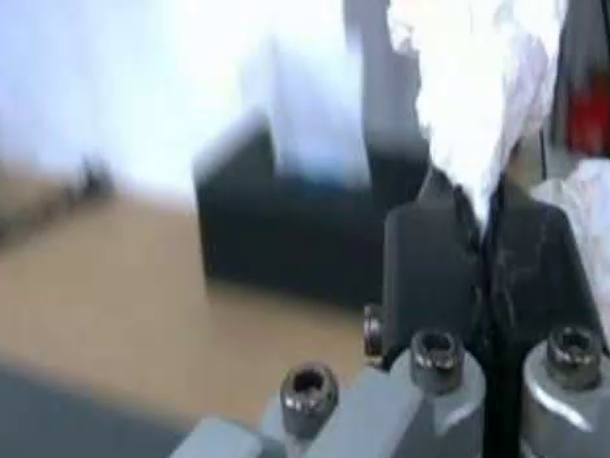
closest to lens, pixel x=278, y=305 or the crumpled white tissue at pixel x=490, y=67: The crumpled white tissue at pixel x=490, y=67
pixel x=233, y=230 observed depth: 626 mm
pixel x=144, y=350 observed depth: 608 mm
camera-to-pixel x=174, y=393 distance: 561 mm
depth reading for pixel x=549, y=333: 96 mm
